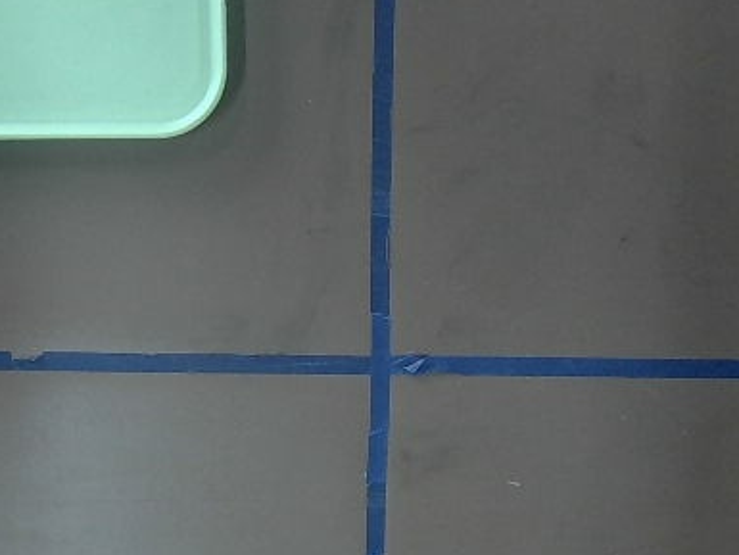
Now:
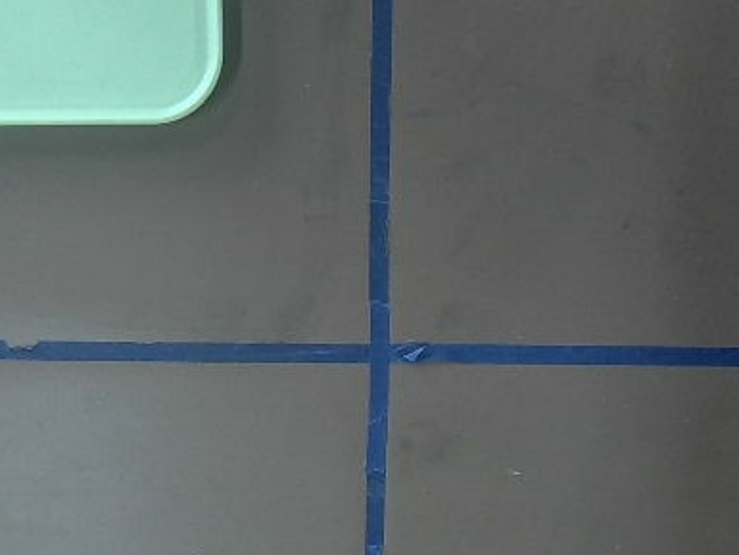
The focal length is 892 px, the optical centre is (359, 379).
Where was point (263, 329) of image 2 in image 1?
[266, 340]
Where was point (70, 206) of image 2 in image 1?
[74, 219]
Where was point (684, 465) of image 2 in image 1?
[682, 477]
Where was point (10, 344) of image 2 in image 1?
[15, 355]
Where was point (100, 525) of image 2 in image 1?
[103, 534]
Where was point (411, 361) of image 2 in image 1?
[412, 373]
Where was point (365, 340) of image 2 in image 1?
[366, 352]
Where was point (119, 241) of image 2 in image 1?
[123, 253]
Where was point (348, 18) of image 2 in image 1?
[350, 34]
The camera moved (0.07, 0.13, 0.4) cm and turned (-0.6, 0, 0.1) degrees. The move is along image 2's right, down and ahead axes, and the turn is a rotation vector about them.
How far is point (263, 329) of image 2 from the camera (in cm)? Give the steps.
Match in image 1: (266, 340)
Lens distortion: small
Without the rotation = (266, 340) rotated by (0.6, 0, -0.1) degrees = (266, 331)
Parallax in x = 266 - 263 = 3 px, too small to triangulate
Estimated depth: about 45.4 cm
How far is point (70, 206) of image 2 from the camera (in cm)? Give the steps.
Match in image 1: (74, 219)
Lens distortion: small
Without the rotation = (74, 219) rotated by (0.6, 0, -0.1) degrees = (73, 210)
Parallax in y = 210 - 206 = 4 px, too small to triangulate
Estimated depth: about 44.4 cm
